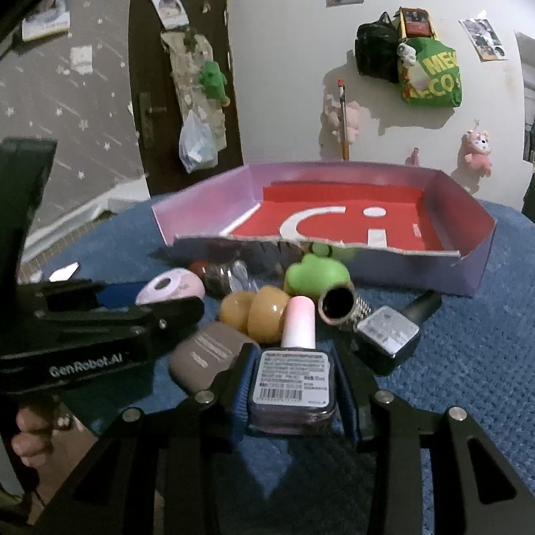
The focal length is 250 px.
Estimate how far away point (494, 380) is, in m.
0.11
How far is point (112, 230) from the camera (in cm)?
43.2
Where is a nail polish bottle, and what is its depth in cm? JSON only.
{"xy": [293, 385], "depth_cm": 9.0}
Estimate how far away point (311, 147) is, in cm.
132.1
